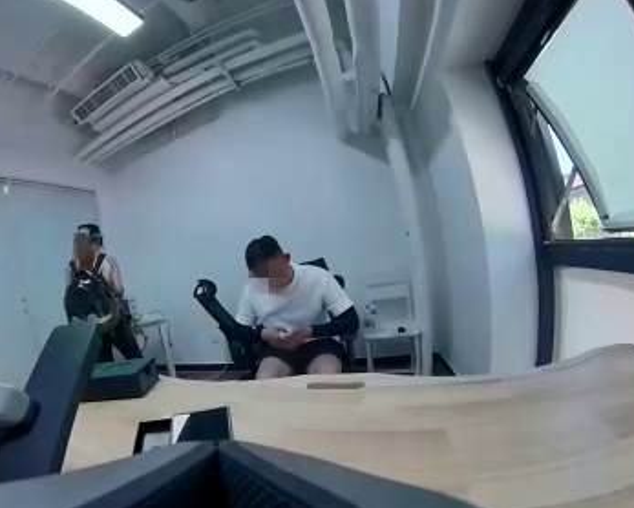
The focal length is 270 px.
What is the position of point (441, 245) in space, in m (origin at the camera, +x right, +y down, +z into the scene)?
(0.881, -0.074, 2.042)

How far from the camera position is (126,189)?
2778 mm

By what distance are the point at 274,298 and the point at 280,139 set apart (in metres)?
1.728

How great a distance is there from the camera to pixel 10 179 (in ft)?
5.104

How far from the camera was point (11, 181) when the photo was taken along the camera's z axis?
1.577m

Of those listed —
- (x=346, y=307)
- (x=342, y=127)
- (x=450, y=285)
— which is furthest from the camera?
(x=342, y=127)

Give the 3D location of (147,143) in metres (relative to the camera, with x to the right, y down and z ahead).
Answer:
(-1.862, -1.395, 2.777)

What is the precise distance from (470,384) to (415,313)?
5.335 feet

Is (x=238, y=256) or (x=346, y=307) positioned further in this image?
(x=238, y=256)

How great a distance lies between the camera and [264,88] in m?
2.587

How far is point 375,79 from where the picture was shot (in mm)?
1607

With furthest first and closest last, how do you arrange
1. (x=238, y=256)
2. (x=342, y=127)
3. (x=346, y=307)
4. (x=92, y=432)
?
(x=238, y=256) > (x=342, y=127) > (x=346, y=307) > (x=92, y=432)

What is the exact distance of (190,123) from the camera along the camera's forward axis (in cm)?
270.6

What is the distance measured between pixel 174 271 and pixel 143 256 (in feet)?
1.573

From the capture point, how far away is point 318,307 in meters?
1.396

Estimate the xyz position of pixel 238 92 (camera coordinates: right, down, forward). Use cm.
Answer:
(-68.7, -167.2, 263.2)

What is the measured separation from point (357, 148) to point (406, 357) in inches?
70.00

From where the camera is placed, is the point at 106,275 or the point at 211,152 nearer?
the point at 106,275

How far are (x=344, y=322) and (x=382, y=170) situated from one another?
1557 mm

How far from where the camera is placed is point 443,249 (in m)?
2.038

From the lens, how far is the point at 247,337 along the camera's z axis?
4.436ft

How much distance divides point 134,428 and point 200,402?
147 millimetres

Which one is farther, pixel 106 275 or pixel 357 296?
pixel 357 296
